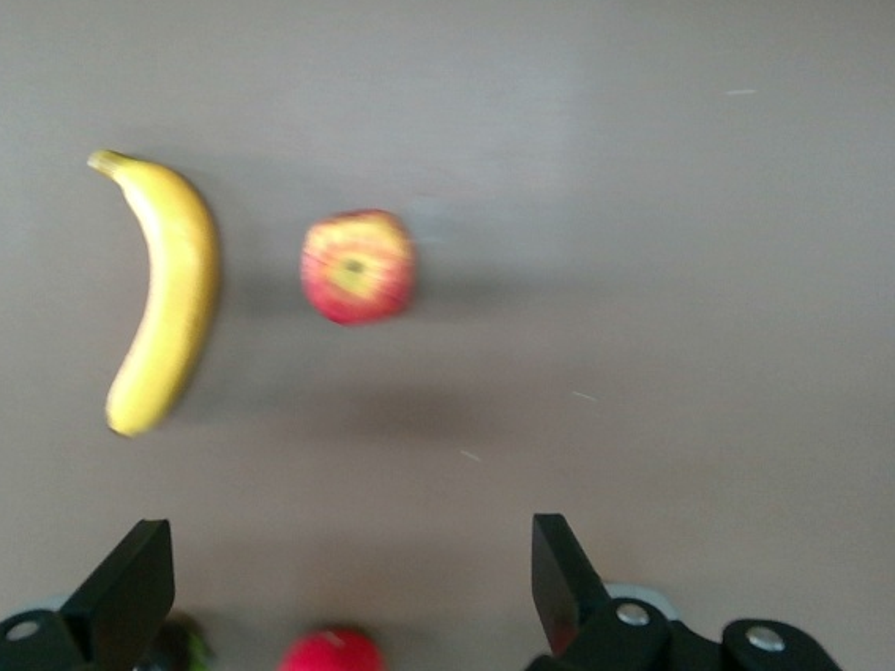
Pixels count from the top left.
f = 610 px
For the TCP to aim directly at the banana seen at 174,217, the required in-plane correction is 13 centimeters to the left and 9 centimeters up.
Relative to my fingers, the fruit seen at 355,253 is on my left.
The approach depth from the fingertips to the fruit seen at 355,253 is about 19 centimeters.
